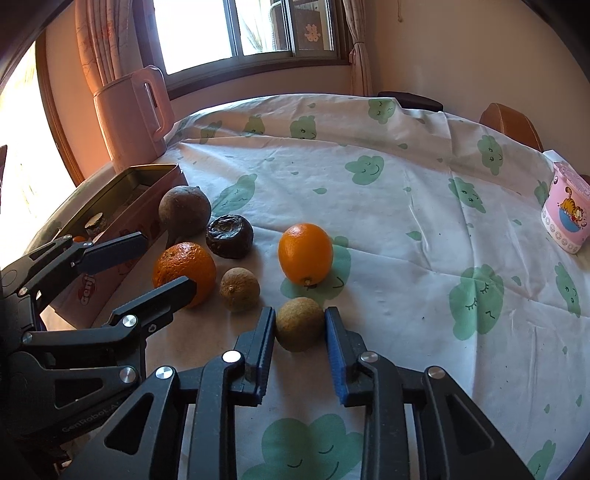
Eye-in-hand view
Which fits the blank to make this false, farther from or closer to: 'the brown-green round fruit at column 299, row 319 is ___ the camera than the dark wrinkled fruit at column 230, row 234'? farther from
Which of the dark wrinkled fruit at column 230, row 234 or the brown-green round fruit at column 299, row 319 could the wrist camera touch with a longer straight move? the dark wrinkled fruit
